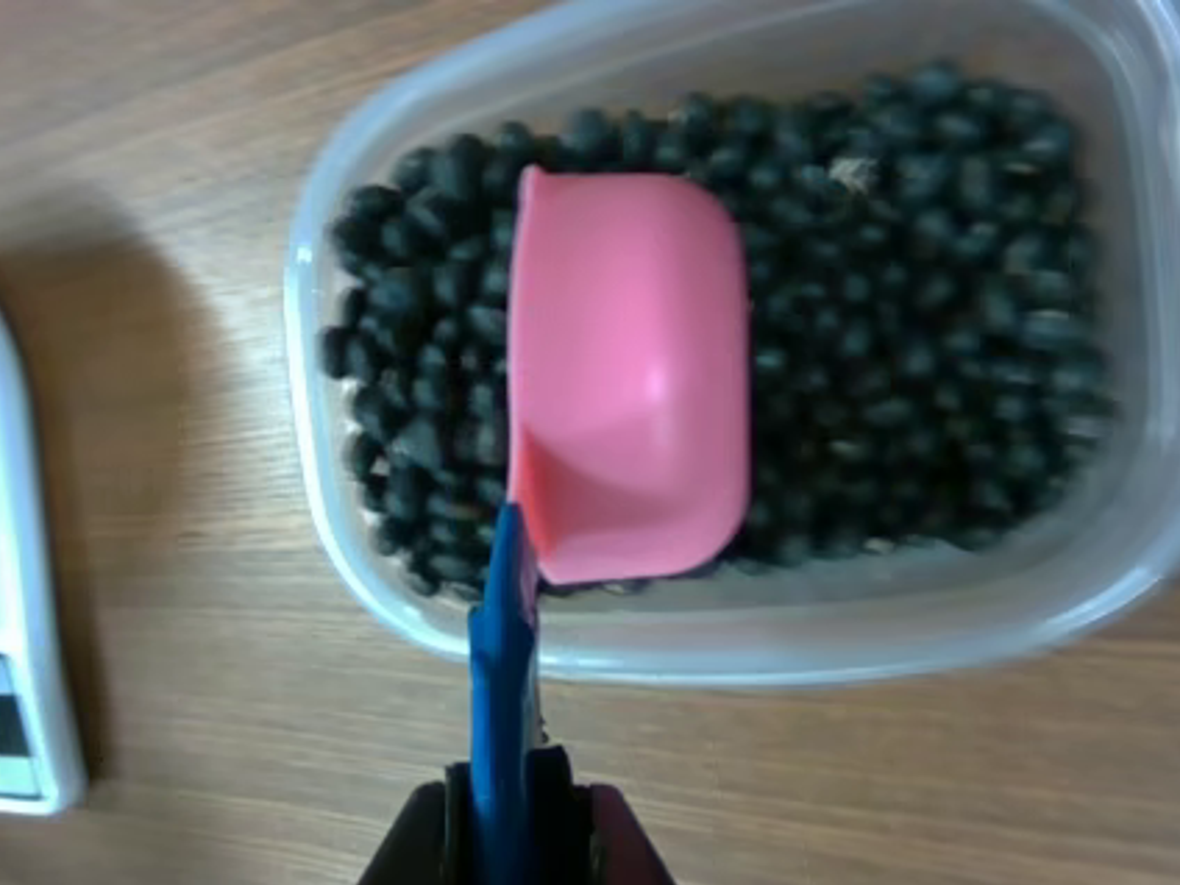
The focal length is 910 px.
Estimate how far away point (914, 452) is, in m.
0.173
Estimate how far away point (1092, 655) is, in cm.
19.2
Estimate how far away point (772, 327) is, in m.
0.183
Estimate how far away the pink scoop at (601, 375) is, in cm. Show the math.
Actual size ≈ 3.8 cm
Edges: (510, 375), (747, 375)
Size in pixels = 747 - 510 = 237 px
Depth = focal length * actual size / size in pixels = 910 * 3.8 / 237 = 14.6 cm
